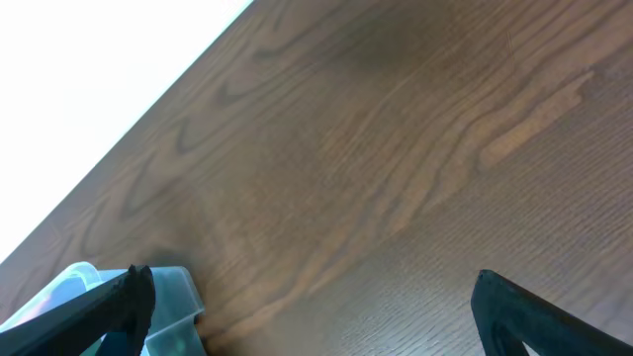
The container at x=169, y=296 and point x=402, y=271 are 262 mm apart.
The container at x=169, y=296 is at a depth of 368 mm.
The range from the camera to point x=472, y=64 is 317 mm.
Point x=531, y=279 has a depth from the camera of 279 mm.
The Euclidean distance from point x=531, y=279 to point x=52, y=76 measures 533 mm.
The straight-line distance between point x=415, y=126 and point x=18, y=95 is 437 mm.
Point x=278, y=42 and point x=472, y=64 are 229 mm apart.
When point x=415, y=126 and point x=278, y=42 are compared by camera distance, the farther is point x=278, y=42.
